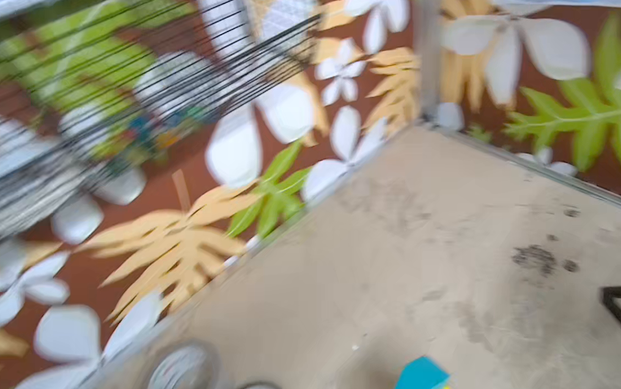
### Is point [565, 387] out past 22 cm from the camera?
yes

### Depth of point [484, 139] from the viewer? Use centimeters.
75.1 cm

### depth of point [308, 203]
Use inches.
27.1 in

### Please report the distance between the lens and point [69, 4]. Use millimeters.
388 mm

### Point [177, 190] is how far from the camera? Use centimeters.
52.7 cm

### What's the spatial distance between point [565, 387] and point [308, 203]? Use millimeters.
468 mm

